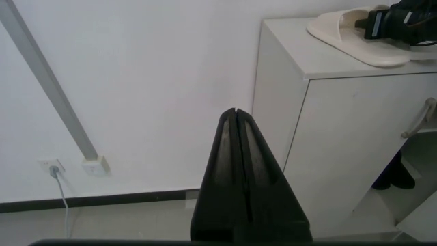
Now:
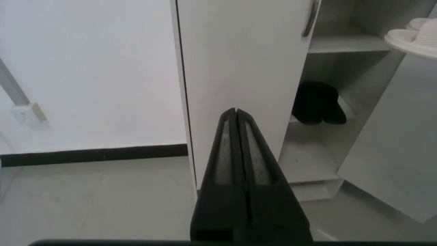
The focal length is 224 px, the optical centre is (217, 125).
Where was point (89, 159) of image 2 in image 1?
[144, 200]
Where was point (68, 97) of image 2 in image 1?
[135, 151]
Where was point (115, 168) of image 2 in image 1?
[170, 209]
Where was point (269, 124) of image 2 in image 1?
[349, 198]
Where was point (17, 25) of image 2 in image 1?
[101, 97]
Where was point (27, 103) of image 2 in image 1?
[96, 157]
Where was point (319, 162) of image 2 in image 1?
[375, 211]
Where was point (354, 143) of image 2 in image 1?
[421, 205]
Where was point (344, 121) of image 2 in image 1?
[413, 186]
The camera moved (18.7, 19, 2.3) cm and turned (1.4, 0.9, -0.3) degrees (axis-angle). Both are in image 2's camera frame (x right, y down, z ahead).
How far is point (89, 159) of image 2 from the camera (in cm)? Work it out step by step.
Match in image 1: (144, 200)
Lens distortion: small
Without the rotation = (144, 200) rotated by (-1.4, -0.9, 0.3) degrees = (139, 206)
Parallax in x = 139 - 89 = 50 px
Pixels from centre = 139 - 217 = -78 px
Depth = (focal length × move right - pixels from centre × move ahead) / parallax = (224 × 18.7 - (-78) × 2.3) / 50 = (4188.8 - (-179.4)) / 50 = 4368.2 / 50 = 87.4 cm
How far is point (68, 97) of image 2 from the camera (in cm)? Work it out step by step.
Match in image 1: (135, 151)
Lens distortion: small
Without the rotation = (135, 151) rotated by (-1.4, -0.9, 0.3) degrees = (131, 156)
Parallax in x = 131 - 68 = 63 px
Pixels from centre = 131 - 217 = -86 px
Depth = (focal length × move right - pixels from centre × move ahead) / parallax = (224 × 18.7 - (-86) × 2.3) / 63 = (4188.8 - (-197.8)) / 63 = 4386.6 / 63 = 69.6 cm
